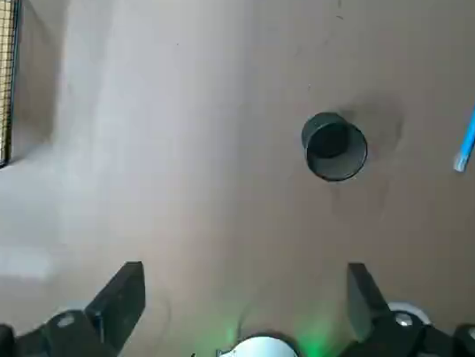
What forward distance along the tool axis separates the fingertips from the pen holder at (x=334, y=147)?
Estimated 0.400 m.

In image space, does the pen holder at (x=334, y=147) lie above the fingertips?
Yes.

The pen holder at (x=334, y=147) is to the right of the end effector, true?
Yes

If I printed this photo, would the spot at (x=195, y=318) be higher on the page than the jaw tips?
No.

